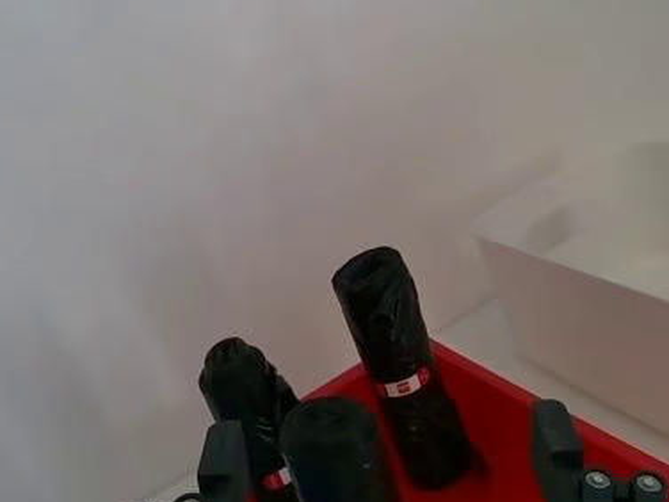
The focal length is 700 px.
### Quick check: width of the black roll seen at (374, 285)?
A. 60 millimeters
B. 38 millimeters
B

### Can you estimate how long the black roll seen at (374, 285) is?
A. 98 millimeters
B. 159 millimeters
B

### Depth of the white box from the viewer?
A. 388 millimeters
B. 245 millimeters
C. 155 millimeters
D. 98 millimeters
A

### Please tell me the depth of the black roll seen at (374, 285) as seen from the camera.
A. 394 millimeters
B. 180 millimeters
A

